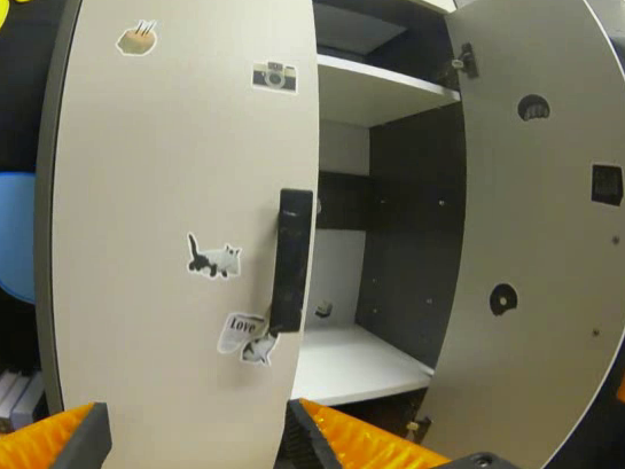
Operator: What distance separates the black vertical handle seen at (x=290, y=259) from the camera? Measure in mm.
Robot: I'd estimate 328 millimetres.
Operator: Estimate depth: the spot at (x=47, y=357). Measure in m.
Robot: Maybe 0.270 metres.
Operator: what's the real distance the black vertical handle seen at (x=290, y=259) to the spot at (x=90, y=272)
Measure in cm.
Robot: About 18.3 centimetres apart.
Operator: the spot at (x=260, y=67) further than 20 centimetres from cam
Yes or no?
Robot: yes
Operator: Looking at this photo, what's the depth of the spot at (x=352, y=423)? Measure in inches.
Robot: Approximately 4.9 inches.
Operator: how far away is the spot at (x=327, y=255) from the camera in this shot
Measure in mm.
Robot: Maybe 706 millimetres.
